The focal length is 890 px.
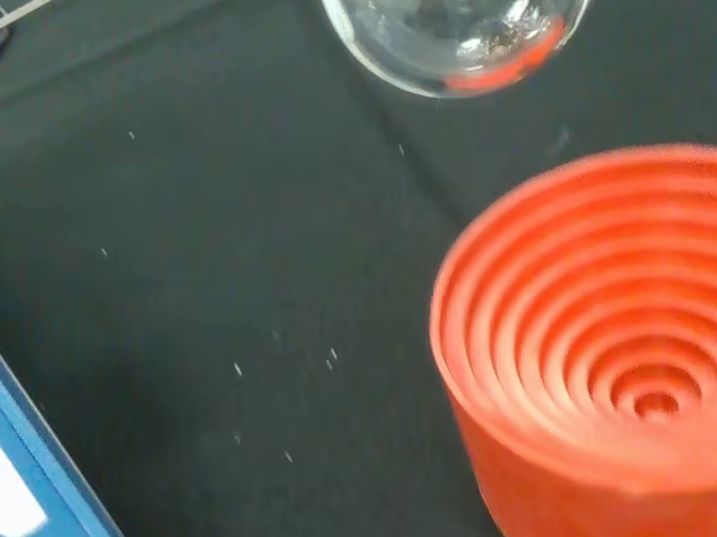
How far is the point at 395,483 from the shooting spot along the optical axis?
240 mm

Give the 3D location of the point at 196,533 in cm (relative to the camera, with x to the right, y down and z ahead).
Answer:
(-4.4, 7.3, 24.5)

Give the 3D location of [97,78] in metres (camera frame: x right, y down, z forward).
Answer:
(-0.130, -0.095, 0.445)

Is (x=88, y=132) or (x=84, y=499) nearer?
(x=84, y=499)

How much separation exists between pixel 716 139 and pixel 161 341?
0.198 m

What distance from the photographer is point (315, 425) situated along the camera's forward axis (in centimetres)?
26.1

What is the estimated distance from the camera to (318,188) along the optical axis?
0.340 m

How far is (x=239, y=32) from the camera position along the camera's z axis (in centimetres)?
44.2

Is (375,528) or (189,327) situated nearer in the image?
(375,528)

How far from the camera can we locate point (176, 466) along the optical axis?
26.3 centimetres

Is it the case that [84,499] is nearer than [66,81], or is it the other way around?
[84,499]

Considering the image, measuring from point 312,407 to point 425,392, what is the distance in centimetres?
3.4

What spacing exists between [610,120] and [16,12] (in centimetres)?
36.7

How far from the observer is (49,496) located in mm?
213

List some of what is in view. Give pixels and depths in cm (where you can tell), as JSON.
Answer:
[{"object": "red ribbed stand", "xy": [640, 367], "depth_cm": 21.8}, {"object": "clear round-bottom flask", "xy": [457, 2]}]

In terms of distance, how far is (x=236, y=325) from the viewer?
298 mm

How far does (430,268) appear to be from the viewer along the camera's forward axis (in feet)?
0.964

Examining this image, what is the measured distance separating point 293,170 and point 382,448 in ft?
0.459
